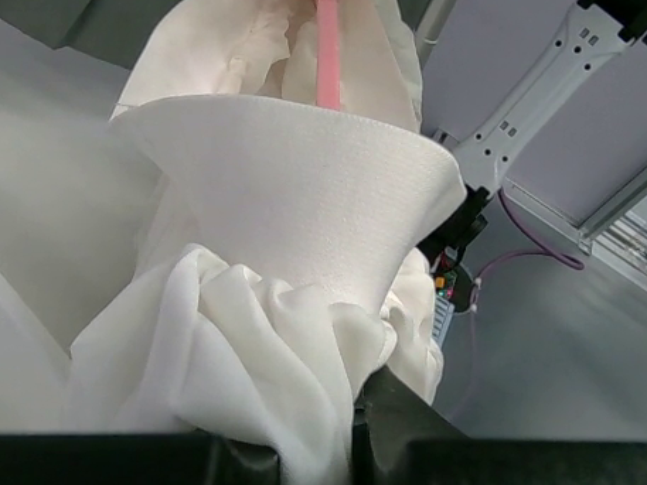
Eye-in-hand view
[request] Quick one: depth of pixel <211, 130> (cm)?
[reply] 11.3 cm
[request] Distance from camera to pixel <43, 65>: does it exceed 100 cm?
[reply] No
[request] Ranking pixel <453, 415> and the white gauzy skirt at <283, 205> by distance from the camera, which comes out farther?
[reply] Pixel <453, 415>
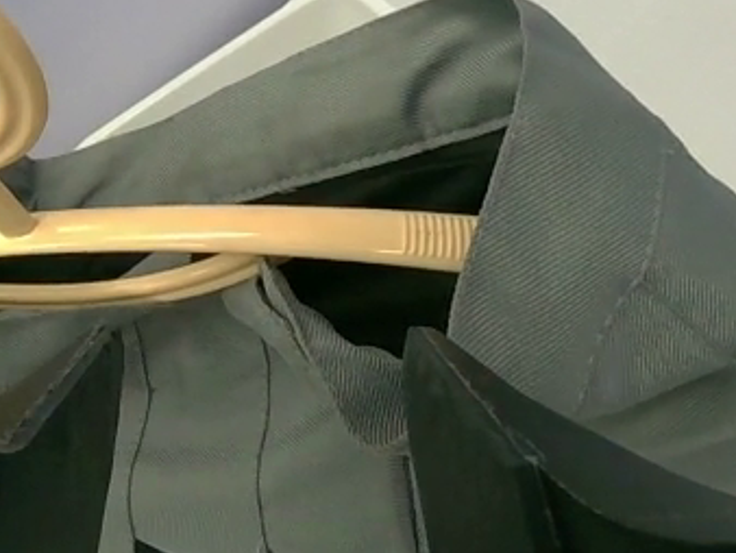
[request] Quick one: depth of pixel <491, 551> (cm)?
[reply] 9.7 cm
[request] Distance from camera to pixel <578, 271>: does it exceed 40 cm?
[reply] No
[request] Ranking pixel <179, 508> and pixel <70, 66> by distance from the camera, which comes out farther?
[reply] Pixel <70, 66>
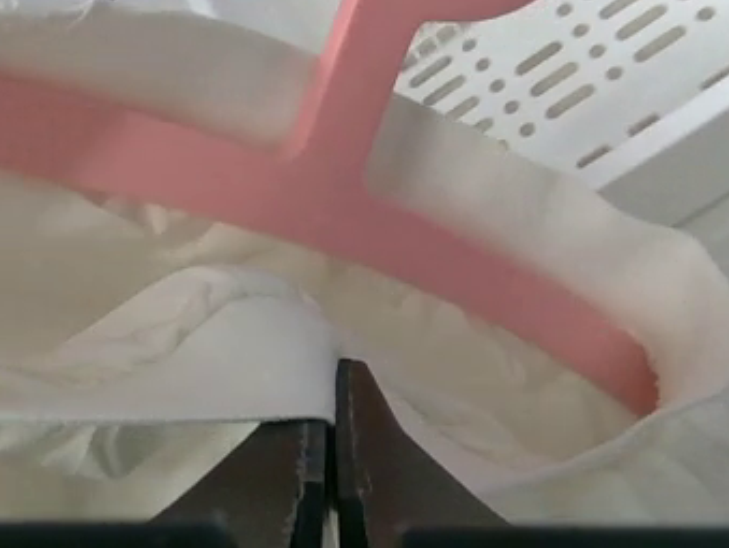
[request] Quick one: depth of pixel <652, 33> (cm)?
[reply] 47.9 cm
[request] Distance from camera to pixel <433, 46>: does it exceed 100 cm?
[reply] No
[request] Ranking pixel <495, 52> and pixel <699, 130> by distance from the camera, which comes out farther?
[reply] Pixel <495, 52>
